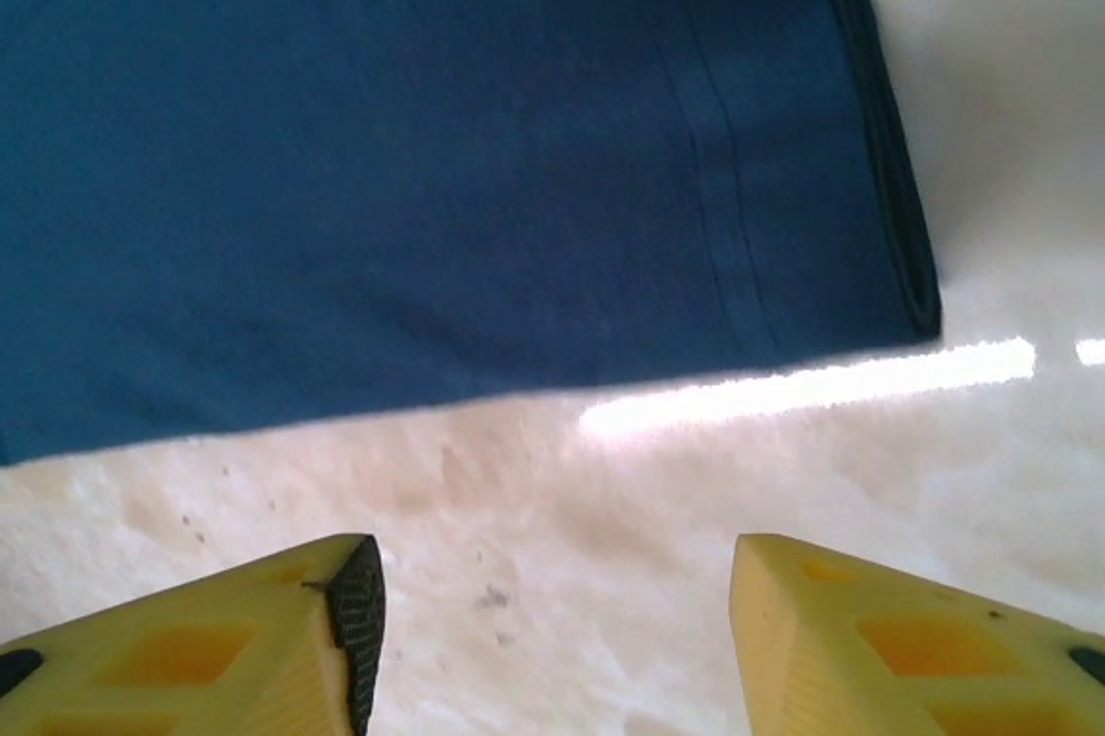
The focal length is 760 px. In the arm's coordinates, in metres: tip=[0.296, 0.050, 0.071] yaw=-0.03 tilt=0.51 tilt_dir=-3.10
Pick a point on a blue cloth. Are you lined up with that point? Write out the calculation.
Blue cloth: at (334, 114)
Spot straight below the gripper: (710, 346)
Error right in the picture ≈ -0.084 m
Error up in the picture ≈ 0.032 m
Picture right, in the arm's axes = (cos(yaw), sin(yaw)) = (cos(-0.03), sin(-0.03)) = (1.000, -0.030)
Picture up, in the arm's axes = (-sin(yaw), cos(yaw)) = (0.030, 1.000)
Move = error right × picture right + error up × picture up = -0.084 × (1.000, -0.030) + 0.032 × (0.030, 1.000) = (-0.083, 0.035) m
New position = tip + move = (0.296, 0.050) + (-0.083, 0.035) = (0.213, 0.085) m
Length of the move = √((-0.083)² + 0.035²) = 0.090 m
Lined up (within 0.02 m)? 0.090 ≥ 0.02, so no
